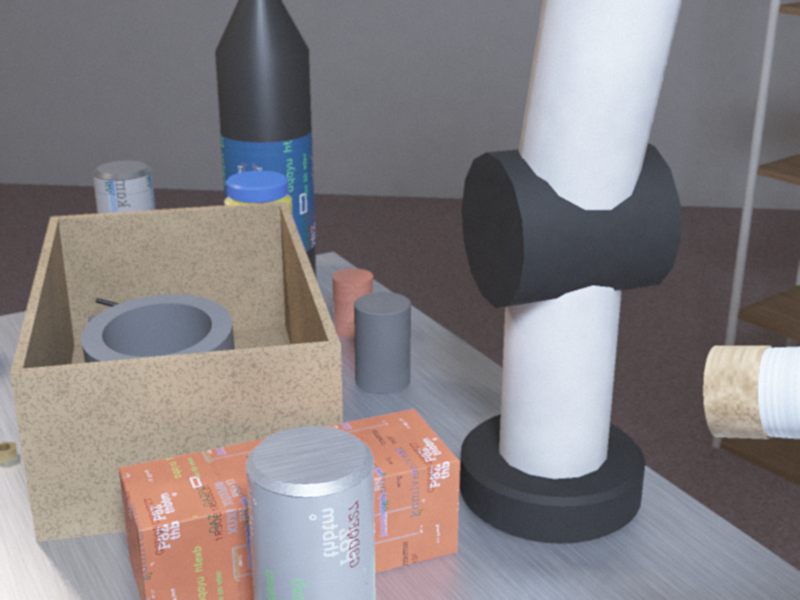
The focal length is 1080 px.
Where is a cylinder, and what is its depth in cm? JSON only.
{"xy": [382, 342], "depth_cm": 85.7}
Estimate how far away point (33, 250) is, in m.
3.34
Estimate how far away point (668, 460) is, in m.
2.21
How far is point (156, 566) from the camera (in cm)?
60.0
